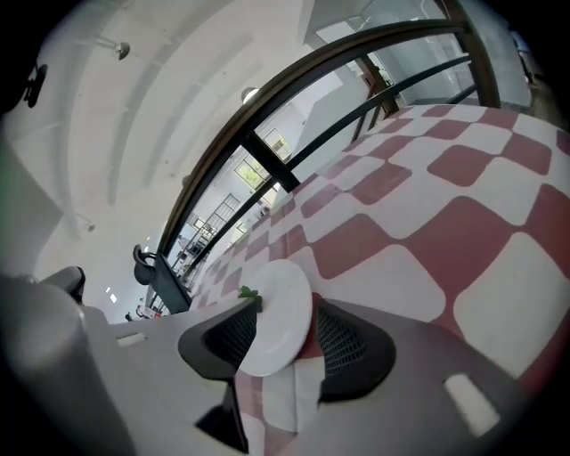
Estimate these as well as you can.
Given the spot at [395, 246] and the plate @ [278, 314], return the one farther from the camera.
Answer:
plate @ [278, 314]
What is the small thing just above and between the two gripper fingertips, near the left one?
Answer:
It looks like a small piece of green leafy garnish or a sprig.
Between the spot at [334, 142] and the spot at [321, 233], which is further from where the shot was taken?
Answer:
spot at [334, 142]
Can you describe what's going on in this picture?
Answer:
A gripper with two dark fingertips is held over a surface with a red and white checked pattern, where a round white item lies with something small and green by it. Dark railings run along behind it, and a bright white room with tall windows opens up beyond. The view is curved and dark at the corners, as through a fisheye lens.
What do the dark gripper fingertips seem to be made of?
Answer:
Black rubber or soft plastic
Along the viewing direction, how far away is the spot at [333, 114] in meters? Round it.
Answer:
1.33
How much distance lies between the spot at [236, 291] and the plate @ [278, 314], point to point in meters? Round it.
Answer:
0.15
